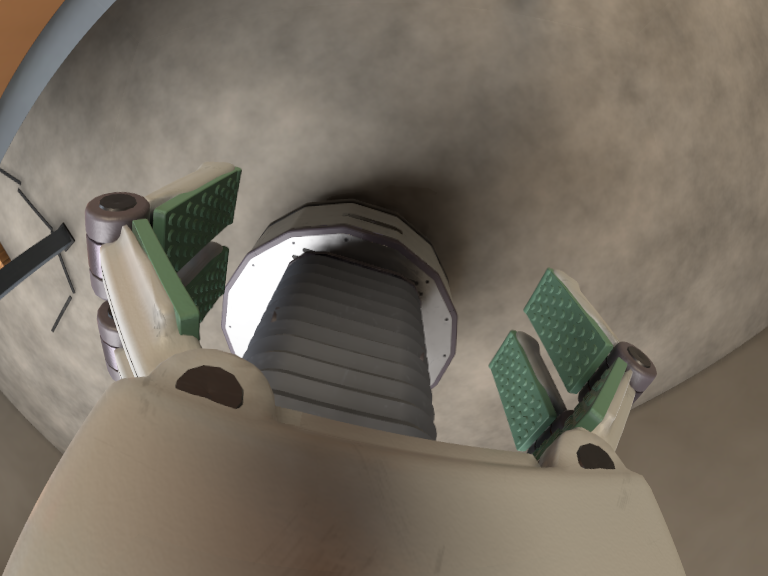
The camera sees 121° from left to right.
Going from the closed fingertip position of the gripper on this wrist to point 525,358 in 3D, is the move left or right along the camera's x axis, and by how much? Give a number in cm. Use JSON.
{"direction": "right", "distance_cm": 5.3}

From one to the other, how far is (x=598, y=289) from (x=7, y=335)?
2.916 m

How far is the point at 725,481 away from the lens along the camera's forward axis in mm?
867

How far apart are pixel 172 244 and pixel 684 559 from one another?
1.717m

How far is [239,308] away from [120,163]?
639mm

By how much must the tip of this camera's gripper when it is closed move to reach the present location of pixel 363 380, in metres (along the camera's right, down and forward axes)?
(-0.027, 0.128, 0.348)

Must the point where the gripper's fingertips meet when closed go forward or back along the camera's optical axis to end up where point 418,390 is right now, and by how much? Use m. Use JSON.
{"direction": "forward", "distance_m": 0.366}

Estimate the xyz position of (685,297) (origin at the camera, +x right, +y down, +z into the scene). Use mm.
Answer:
(1198, 38, 1095)

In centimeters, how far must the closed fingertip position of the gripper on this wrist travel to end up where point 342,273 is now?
57.2

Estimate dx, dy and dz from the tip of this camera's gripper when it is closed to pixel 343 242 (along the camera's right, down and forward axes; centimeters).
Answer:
(-8.2, -8.9, 60.3)

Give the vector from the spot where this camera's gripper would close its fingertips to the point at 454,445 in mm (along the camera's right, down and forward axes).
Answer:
(11, 25, -82)

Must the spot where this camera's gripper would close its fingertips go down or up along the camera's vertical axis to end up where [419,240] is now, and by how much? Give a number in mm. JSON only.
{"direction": "up", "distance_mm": 112}

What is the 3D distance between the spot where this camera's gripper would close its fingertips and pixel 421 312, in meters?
0.622

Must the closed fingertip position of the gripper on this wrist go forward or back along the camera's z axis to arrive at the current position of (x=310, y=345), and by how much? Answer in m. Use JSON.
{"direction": "forward", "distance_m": 0.369}

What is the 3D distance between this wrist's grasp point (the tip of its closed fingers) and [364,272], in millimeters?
605

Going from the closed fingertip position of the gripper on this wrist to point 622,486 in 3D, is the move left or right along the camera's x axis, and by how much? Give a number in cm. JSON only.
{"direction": "right", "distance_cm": 3.6}

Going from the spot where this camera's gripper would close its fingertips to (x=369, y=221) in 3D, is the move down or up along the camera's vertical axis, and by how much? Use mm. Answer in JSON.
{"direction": "up", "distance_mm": 142}

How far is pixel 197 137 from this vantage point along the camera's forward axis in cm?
84.7

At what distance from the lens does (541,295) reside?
12.5cm

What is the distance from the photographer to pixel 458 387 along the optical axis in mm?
1302
